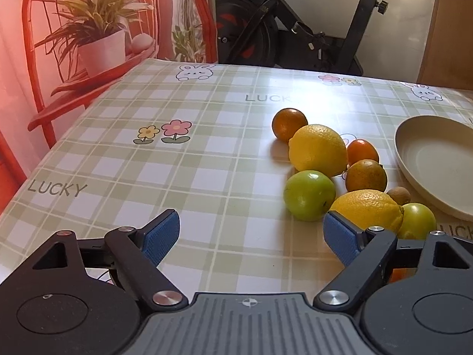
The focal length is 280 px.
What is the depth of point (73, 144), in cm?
34.6
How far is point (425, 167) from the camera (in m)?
0.30
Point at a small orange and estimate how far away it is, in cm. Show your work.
Pixel: (288, 119)
Endpoints: (274, 134), (300, 111)
Span in the image = √((300 − 274)² + (134 − 111)²) = 35 px
Physical span ≈ 4.1 cm
Depth = focal length × physical span / span in the image = 280 × 4.1 / 35 = 32.8 cm
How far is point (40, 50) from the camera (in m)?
0.44
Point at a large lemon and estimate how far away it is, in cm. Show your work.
Pixel: (318, 149)
Endpoints: (288, 144), (347, 155)
Span in the image = √((347 − 288)² + (155 − 144)²) = 60 px
Physical span ≈ 6.1 cm
Depth = focal length × physical span / span in the image = 280 × 6.1 / 60 = 28.5 cm
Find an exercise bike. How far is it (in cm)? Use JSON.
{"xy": [251, 39], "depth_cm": 124.3}
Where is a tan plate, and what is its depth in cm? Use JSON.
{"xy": [456, 169], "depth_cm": 29.6}
